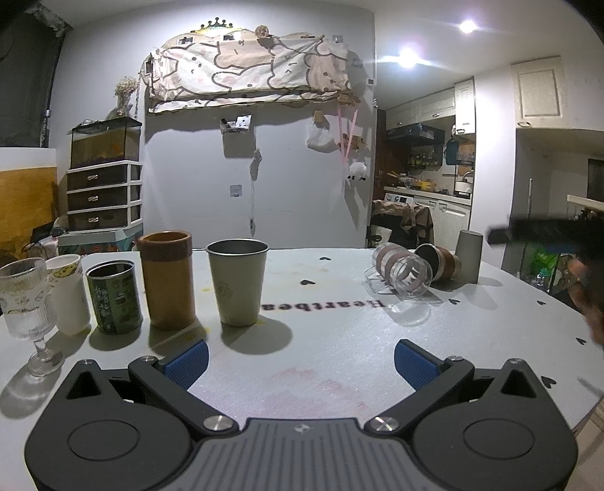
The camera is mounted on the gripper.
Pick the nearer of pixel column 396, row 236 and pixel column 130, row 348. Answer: Pixel column 130, row 348
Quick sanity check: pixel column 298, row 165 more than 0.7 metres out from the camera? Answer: Yes
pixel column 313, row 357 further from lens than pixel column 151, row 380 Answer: Yes
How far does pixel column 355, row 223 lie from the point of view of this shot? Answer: 1.34 metres
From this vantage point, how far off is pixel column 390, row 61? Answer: 1.64 metres
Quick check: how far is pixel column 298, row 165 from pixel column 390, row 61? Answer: 1.42 metres
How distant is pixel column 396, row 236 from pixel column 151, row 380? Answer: 1.49 metres
